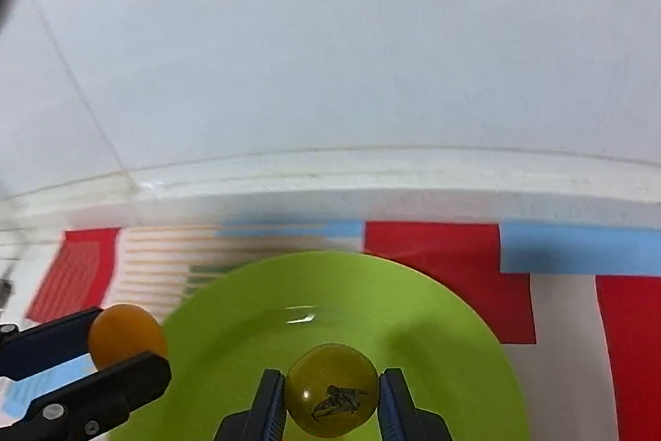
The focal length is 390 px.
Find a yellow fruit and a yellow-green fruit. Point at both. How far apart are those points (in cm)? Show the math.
Yellow fruit: at (125, 332), depth ≈ 13.6 cm
Yellow-green fruit: at (331, 387), depth ≈ 10.6 cm
Gap in the image plane ≈ 8.0 cm
Depth gap = 13.6 - 10.6 = 3.0 cm
Distance = √(gap in the image plane² + depth gap²) = √(8.0² + 3.0²) = 8.5 cm
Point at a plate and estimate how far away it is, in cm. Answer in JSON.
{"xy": [274, 309], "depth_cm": 22.8}
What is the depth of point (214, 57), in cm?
19.2
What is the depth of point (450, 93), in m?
0.189
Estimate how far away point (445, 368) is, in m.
0.186
